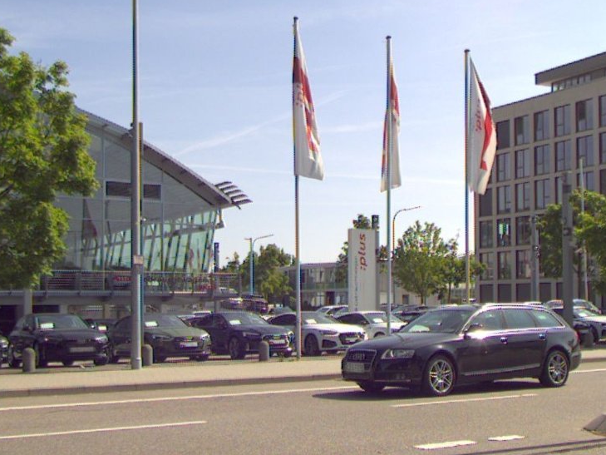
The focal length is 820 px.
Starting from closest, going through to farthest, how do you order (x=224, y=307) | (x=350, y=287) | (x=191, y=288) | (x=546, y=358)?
(x=546, y=358) < (x=350, y=287) < (x=191, y=288) < (x=224, y=307)

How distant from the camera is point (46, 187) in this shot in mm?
16990

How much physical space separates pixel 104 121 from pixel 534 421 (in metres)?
32.1

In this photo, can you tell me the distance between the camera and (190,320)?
22.6m

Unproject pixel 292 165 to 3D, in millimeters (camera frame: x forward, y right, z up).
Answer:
(21592, -325, 1555)

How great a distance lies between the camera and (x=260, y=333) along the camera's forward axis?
2284 centimetres

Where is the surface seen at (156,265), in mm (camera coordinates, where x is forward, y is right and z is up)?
(38081, -6920, -1738)

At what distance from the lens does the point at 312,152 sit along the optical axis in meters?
22.0

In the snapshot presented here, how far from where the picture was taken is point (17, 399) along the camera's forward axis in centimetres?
1230

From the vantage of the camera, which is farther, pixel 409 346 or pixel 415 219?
pixel 415 219

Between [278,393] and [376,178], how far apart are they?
1227 cm

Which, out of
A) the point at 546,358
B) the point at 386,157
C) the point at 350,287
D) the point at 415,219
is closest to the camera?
the point at 546,358

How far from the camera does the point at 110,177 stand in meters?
45.2

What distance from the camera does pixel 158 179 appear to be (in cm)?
3955

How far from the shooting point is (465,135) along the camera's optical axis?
83.4 feet

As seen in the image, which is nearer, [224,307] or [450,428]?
[450,428]

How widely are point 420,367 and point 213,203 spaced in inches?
1132

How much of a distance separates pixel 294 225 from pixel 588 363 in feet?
25.9

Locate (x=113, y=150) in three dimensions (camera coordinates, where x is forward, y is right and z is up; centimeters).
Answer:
(4086, -954, 367)

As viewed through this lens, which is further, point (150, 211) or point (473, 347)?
point (150, 211)

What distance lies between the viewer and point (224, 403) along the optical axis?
11.3 meters

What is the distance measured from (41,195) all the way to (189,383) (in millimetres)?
5092

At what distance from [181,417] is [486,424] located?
3.57 metres
